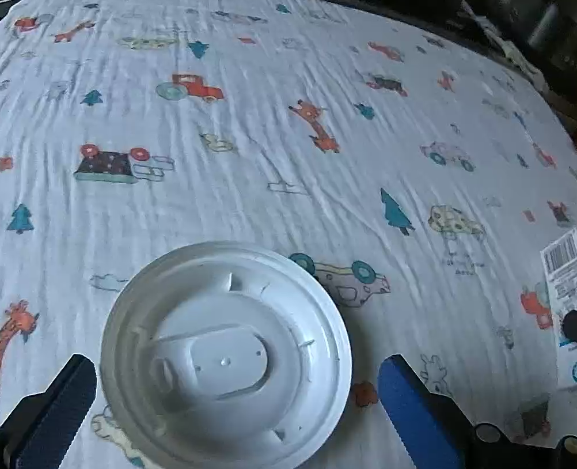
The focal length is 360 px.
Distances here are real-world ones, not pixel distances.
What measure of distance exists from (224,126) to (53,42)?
0.199 metres

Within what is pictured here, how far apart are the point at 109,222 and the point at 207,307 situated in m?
0.066

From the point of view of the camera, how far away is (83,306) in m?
0.133

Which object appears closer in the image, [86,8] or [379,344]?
[379,344]

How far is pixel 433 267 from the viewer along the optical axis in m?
0.193

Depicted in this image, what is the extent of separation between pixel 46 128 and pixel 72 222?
81 millimetres

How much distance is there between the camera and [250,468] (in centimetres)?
11.0

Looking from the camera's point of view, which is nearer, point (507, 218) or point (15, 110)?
point (15, 110)

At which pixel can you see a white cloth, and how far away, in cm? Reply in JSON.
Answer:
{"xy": [235, 129], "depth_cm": 21.1}

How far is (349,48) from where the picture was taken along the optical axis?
1.043 feet

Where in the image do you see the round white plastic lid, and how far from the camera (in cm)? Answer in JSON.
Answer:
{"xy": [226, 365], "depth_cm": 13.4}

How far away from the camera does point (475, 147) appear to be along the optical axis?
0.280 meters

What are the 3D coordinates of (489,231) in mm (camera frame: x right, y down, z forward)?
(144, -5, 226)

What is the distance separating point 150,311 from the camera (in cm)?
13.0

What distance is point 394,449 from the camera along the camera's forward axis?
135 millimetres

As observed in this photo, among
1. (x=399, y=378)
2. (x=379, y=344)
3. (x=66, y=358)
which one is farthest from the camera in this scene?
(x=379, y=344)

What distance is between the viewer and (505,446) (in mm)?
62

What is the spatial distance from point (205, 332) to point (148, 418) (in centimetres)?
4.2

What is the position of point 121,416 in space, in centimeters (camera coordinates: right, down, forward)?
(-5.6, 6.2, 10.0)
